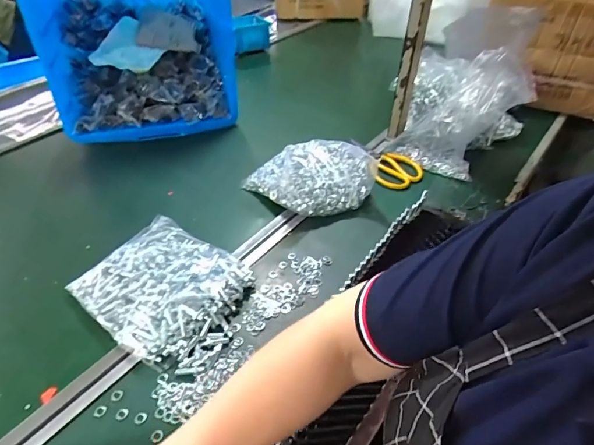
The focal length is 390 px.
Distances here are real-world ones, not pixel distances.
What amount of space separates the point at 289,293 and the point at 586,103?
0.987 meters

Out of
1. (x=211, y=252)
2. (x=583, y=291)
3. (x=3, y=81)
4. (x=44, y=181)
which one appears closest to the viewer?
(x=583, y=291)

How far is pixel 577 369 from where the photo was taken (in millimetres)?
198

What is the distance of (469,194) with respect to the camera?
2.598ft

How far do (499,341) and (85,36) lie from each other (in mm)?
1027

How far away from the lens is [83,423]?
461mm

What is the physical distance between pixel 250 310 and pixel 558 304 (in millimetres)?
422

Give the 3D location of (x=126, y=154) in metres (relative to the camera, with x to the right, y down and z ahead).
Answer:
(-0.380, -0.151, 0.880)

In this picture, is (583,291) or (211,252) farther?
(211,252)

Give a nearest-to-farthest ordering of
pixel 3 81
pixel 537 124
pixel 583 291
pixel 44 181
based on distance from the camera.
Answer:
pixel 583 291, pixel 44 181, pixel 537 124, pixel 3 81

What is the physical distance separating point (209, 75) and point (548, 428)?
0.947 meters

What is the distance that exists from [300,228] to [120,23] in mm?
652

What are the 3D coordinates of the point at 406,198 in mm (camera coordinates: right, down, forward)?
(215, -46, 777)

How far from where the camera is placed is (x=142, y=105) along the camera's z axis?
35.03 inches

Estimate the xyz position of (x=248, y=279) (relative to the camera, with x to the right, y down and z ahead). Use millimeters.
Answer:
(-72, 86, 593)

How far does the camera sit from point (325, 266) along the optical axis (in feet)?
2.112

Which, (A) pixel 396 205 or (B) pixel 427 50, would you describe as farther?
(B) pixel 427 50

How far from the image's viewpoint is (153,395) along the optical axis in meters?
0.487

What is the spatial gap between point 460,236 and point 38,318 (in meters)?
0.571

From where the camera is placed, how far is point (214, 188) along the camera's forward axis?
0.787m

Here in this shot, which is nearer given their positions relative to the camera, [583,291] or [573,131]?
[583,291]

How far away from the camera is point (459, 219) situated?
0.738 m

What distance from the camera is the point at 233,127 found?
0.954m
